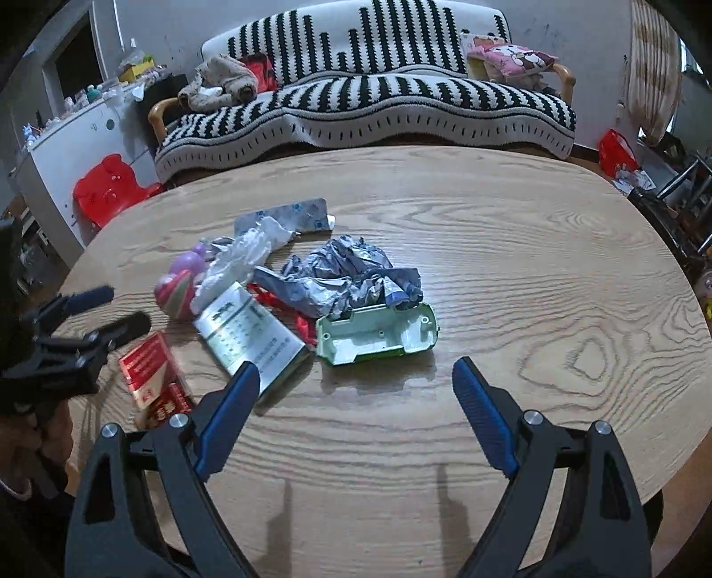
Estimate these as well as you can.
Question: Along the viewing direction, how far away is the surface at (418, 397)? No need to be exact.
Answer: 0.17 meters

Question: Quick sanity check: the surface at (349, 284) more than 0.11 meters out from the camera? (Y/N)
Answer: Y

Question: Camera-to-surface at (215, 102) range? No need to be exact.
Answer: 0.79 meters

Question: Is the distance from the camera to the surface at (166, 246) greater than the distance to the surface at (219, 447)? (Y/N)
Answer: Y

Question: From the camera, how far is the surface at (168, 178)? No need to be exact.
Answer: 0.84 meters

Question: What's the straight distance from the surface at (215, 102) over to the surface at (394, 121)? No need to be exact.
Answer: 0.73 meters

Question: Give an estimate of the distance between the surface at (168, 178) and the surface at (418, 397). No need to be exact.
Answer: 1.18 meters

